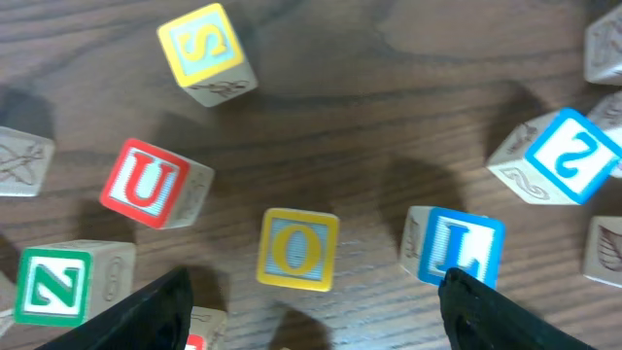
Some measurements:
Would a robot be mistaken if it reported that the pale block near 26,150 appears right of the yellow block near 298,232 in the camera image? yes
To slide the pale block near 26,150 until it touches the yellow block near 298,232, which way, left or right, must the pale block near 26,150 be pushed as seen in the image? right
